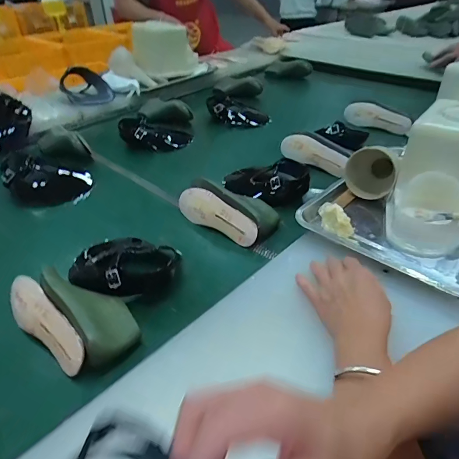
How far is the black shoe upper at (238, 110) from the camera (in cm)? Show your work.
Endpoints: (207, 98), (264, 125)
Real span: about 19.5 cm
Apparent span = sqrt((264 - 207)^2 + (125 - 98)^2) = 63 px
Focal length: about 360 px
Distance = focal length * real span / apparent span = 360 * 19.5 / 63 = 111.4 cm
